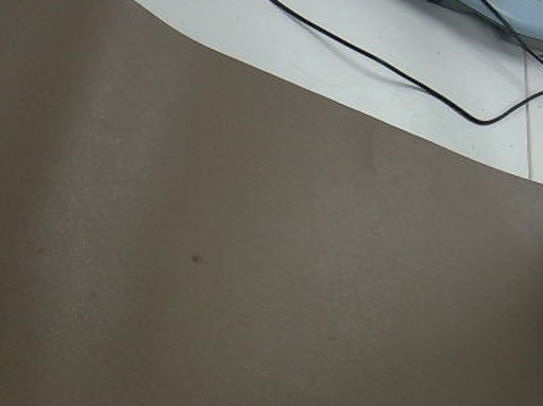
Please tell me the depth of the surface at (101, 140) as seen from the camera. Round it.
30 cm
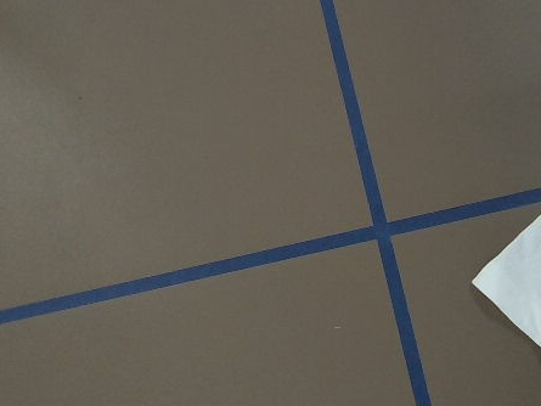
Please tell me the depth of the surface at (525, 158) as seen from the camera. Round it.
41 cm
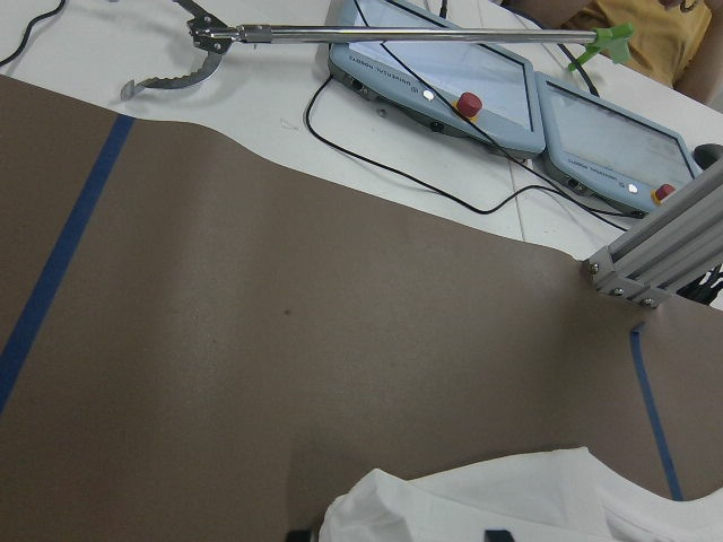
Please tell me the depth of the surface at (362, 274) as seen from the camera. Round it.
34 cm
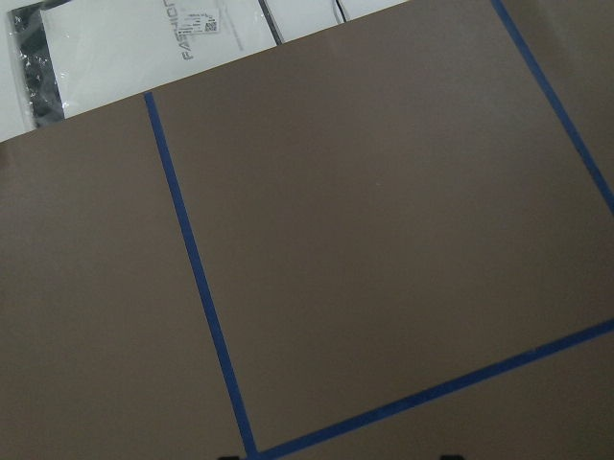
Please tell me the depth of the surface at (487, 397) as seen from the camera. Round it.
39 cm
